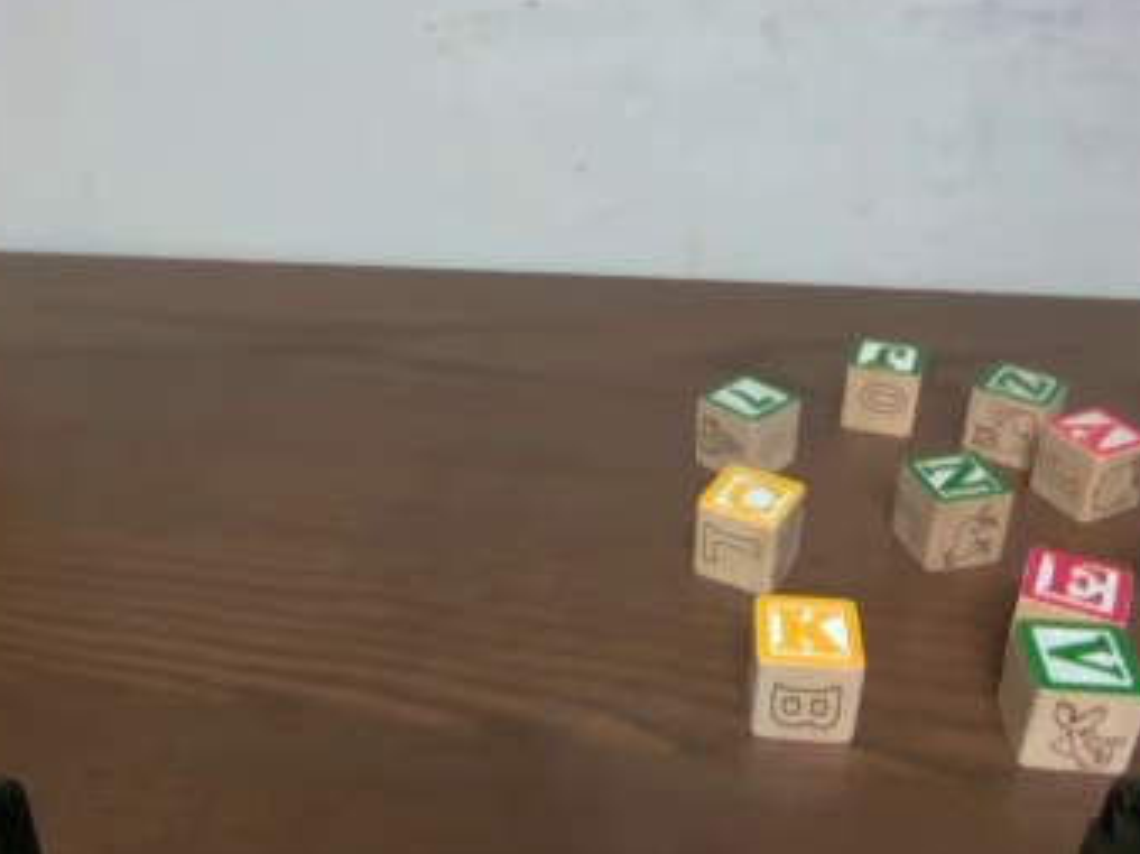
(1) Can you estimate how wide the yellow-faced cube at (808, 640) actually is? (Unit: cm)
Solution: Roughly 3.1 cm.
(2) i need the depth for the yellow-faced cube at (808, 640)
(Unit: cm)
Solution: Roughly 31.3 cm.
